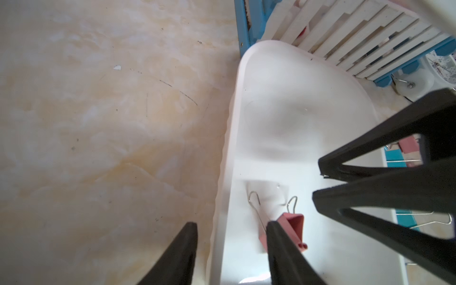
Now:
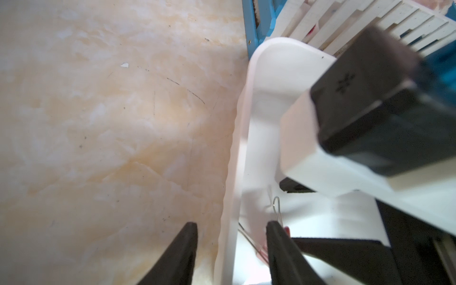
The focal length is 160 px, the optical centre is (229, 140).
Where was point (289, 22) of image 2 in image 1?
[279, 25]
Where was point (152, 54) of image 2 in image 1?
[145, 56]
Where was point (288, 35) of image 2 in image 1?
[279, 38]
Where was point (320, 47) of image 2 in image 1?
[310, 49]
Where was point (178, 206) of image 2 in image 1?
[171, 207]
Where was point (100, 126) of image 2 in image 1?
[92, 128]
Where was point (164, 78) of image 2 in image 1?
[156, 81]
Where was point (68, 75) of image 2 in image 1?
[60, 78]
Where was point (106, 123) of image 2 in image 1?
[98, 125]
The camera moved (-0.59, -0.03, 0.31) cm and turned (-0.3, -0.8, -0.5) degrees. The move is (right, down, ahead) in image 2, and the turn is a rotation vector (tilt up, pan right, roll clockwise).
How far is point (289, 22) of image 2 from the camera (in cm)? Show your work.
Same point in image 1: (279, 25)
Lens distortion: small, but non-square pixels can throw off triangulation
Estimated depth ~ 18.2 cm
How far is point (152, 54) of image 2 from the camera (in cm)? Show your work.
Same point in image 1: (145, 56)
Lens distortion: small, but non-square pixels can throw off triangulation
Estimated depth ~ 17.5 cm
